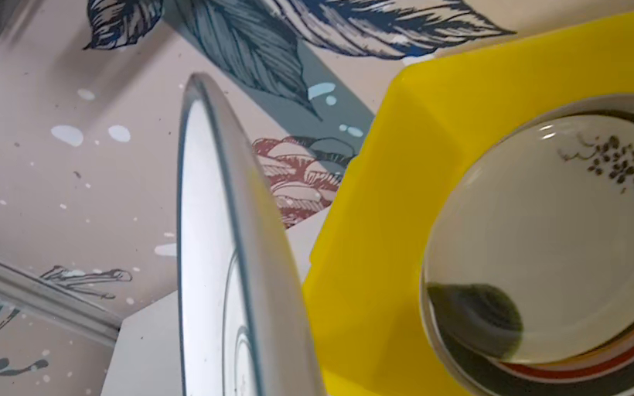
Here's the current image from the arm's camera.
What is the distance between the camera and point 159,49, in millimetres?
510 mm, roughly.
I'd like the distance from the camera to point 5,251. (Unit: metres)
Maybe 0.791 m.
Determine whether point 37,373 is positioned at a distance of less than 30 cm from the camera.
No.
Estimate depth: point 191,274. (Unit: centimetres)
I'd estimate 18.1 cm.
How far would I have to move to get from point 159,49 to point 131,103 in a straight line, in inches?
Estimated: 3.1 in.
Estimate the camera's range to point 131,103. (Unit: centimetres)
I'd say 56.2 cm.
